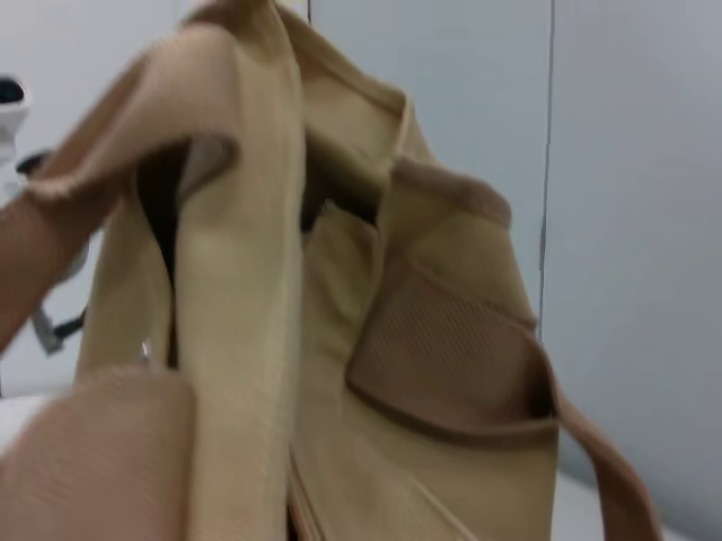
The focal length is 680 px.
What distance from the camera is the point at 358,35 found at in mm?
840

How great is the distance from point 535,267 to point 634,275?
108 millimetres

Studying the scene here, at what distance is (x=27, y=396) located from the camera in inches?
30.25

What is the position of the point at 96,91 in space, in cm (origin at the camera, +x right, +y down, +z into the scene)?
(-31.0, -20.6, 78.5)

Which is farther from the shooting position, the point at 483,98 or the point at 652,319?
the point at 483,98

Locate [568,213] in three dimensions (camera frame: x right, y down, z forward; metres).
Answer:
(0.186, -0.055, 0.640)

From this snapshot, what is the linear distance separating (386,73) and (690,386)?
47.7 cm

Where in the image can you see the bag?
(372, 337)

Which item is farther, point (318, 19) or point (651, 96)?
point (318, 19)

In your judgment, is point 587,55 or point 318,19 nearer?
point 587,55

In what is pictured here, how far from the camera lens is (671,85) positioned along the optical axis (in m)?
0.546

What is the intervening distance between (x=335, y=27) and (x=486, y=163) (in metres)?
0.298

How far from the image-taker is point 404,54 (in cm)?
78.7

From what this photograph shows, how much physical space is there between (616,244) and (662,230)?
4.5 cm

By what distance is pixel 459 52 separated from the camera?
2.382 ft

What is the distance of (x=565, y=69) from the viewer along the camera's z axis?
622 mm

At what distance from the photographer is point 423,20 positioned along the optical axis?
75.9 centimetres

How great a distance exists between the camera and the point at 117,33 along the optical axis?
785 millimetres
